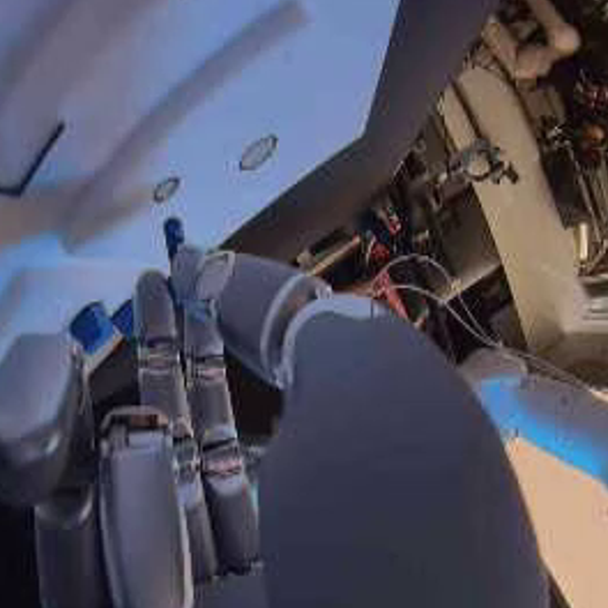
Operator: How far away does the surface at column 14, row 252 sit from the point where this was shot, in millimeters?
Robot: about 79mm
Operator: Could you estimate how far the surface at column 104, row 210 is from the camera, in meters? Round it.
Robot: about 0.10m
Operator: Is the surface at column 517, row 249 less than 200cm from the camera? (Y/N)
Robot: N
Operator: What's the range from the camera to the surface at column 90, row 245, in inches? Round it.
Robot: about 4in
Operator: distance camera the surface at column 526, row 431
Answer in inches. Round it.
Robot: about 16in
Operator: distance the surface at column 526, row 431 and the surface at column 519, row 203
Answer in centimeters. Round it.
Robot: about 279cm
